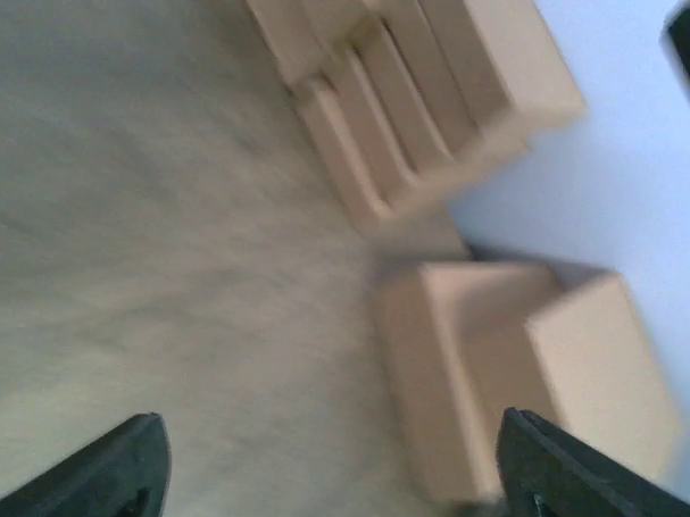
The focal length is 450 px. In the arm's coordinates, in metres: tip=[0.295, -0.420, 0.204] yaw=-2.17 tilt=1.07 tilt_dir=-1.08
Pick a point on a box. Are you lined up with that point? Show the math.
Box: pixel (487, 338)
Going straight down, the gripper lands at: (94, 469)
Gap right in the image ≈ 0.241 m
Gap up in the image ≈ 0.097 m
Image right, in the arm's axes = (cos(yaw), sin(yaw)) = (cos(-2.17), sin(-2.17)) = (-0.564, -0.826)
Image up, in the arm's axes = (-sin(yaw), cos(yaw)) = (0.826, -0.564)
Move = gap right × image right + gap up × image up = 0.241 × (-0.564, -0.826) + 0.097 × (0.826, -0.564) = (-0.056, -0.254) m
Goal = tip + move = (0.295, -0.420) + (-0.056, -0.254) = (0.239, -0.674) m
Length of the move = √((-0.056)² + (-0.254)²) = 0.260 m
Lined up (within 0.02 m)? 0.260 ≥ 0.02, so no
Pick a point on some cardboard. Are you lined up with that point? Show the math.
Cardboard: pixel (514, 78)
Going straight down, the gripper lands at: (94, 469)
Gap right in the image ≈ 0.194 m
Gap up in the image ≈ 0.271 m
Image right, in the arm's axes = (cos(yaw), sin(yaw)) = (cos(-2.17), sin(-2.17)) = (-0.564, -0.826)
Image up, in the arm's axes = (-sin(yaw), cos(yaw)) = (0.826, -0.564)
Move = gap right × image right + gap up × image up = 0.194 × (-0.564, -0.826) + 0.271 × (0.826, -0.564) = (0.114, -0.313) m
Goal = tip + move = (0.295, -0.420) + (0.114, -0.313) = (0.409, -0.733) m
Length of the move = √(0.114² + (-0.313)²) = 0.333 m
Lined up (within 0.02 m)? 0.333 ≥ 0.02, so no
